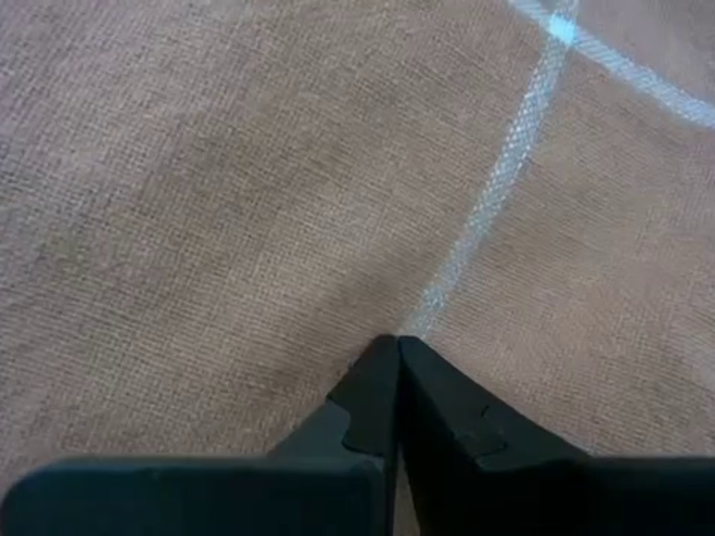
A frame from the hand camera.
<question>Work out which of the point at (73, 282) and the point at (420, 107) is closer to the camera.
(a) the point at (73, 282)
(b) the point at (420, 107)</question>
<answer>(a) the point at (73, 282)</answer>
<question>Which sits in front relative to the camera, the point at (55, 228) or the point at (396, 146)?
(a) the point at (55, 228)
(b) the point at (396, 146)</question>
<answer>(a) the point at (55, 228)</answer>
<question>Is the separation between the pink towel at (170, 177) and the camera under 7 centimeters?
(a) No
(b) Yes</question>
<answer>(a) No</answer>
<question>Is the gap between the camera and the point at (505, 286) smaller than 6 centimeters?
(a) No
(b) Yes</question>
<answer>(a) No</answer>
<question>What is the distance between the point at (505, 286) and the pink towel at (170, 177), measured point to point?
(a) 8.2 centimeters
(b) 5.8 centimeters</question>
<answer>(a) 8.2 centimeters</answer>
<question>Work out how far the point at (559, 122) is from the camera's viewpoint.
(a) 19.6 centimeters
(b) 12.4 centimeters
(c) 7.8 centimeters
(d) 31.1 centimeters</question>
<answer>(b) 12.4 centimeters</answer>
<question>Between the point at (420, 107) and the point at (396, 146), what's the distance?</question>
<answer>1.1 centimeters</answer>
<question>Distance of the point at (253, 243) relative to the point at (55, 228)?
(a) 6.0 centimeters
(b) 3.9 centimeters</question>
<answer>(b) 3.9 centimeters</answer>
